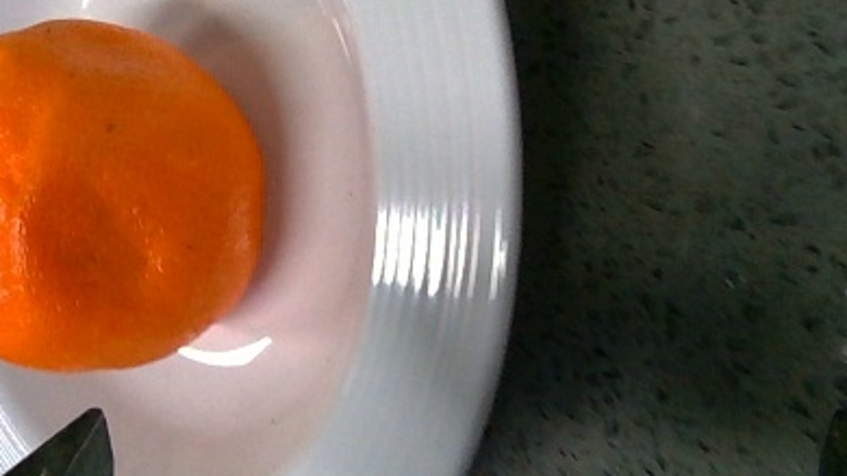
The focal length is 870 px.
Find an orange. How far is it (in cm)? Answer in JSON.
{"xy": [87, 172], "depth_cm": 15.1}
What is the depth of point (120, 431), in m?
0.212
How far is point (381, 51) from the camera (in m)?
0.133
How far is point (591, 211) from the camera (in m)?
0.147
